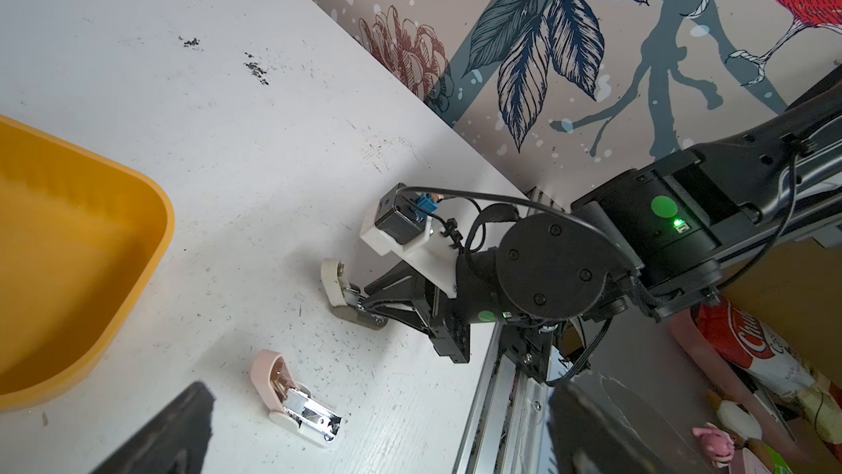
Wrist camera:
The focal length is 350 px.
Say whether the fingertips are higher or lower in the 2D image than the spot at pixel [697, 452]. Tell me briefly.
The fingertips are higher in the 2D image.
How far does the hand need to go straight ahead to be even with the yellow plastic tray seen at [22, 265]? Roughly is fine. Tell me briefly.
16 cm ahead.
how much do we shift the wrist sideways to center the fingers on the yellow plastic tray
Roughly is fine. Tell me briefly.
Should be 27 cm to the left.
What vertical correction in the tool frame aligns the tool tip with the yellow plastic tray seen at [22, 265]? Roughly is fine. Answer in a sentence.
It's 7 cm down.
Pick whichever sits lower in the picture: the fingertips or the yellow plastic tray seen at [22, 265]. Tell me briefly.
The fingertips are lower in the picture.
